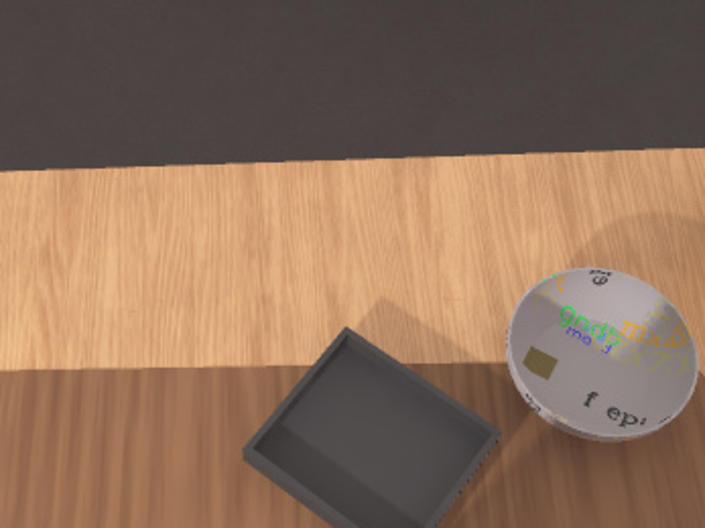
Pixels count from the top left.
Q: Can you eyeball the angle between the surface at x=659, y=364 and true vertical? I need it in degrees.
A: About 49 degrees
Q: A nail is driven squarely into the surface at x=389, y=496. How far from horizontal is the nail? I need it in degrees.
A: About 90 degrees
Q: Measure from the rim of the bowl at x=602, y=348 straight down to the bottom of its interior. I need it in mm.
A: About 26 mm
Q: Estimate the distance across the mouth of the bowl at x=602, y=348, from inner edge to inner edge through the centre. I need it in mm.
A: About 94 mm
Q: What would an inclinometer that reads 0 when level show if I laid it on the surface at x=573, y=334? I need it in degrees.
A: About 0 degrees
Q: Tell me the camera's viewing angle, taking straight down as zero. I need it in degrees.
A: About 31 degrees
